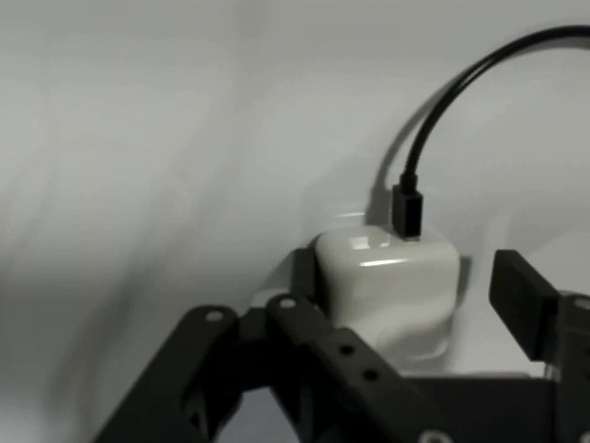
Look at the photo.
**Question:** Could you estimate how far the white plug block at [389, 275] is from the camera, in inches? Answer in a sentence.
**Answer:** The white plug block at [389, 275] lies at roughly 5.2 inches from the camera.

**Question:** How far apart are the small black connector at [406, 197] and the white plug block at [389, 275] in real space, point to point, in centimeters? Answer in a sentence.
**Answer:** The segment joining the small black connector at [406, 197] and the white plug block at [389, 275] has a length of 2.4 centimeters.

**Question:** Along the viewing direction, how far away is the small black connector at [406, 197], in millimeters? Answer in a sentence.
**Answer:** The distance between the lens and the small black connector at [406, 197] is 135 millimeters.

